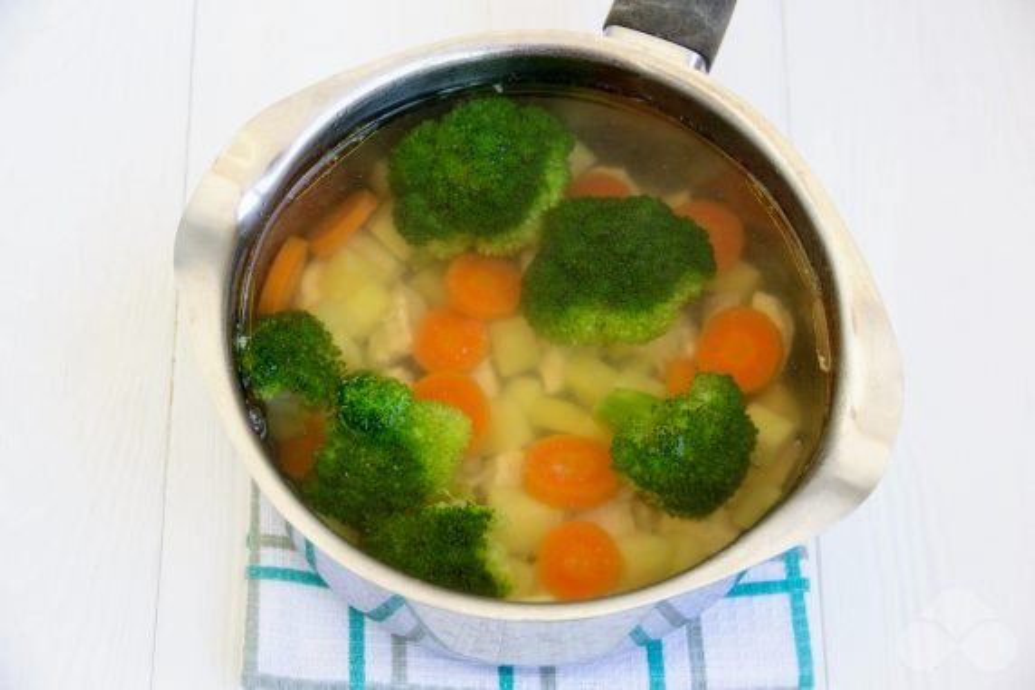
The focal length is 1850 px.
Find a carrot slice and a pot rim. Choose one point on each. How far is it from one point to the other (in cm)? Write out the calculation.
Carrot slice: pixel (569, 471), depth ~ 50.7 cm
Pot rim: pixel (326, 102), depth ~ 50.0 cm
Gap across the image ~ 12.0 cm
Depth gap = 50.7 - 50.0 = 0.7 cm
Distance = sqrt(gap across the image**2 + depth gap**2) = sqrt(12.0**2 + 0.7**2) = 12.0 cm
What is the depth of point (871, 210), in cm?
60.9
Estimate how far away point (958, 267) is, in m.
0.604
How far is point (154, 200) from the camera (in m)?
0.600
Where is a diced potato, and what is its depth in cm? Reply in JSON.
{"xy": [563, 419], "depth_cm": 51.5}
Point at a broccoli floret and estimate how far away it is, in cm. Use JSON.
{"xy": [614, 270], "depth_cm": 51.5}
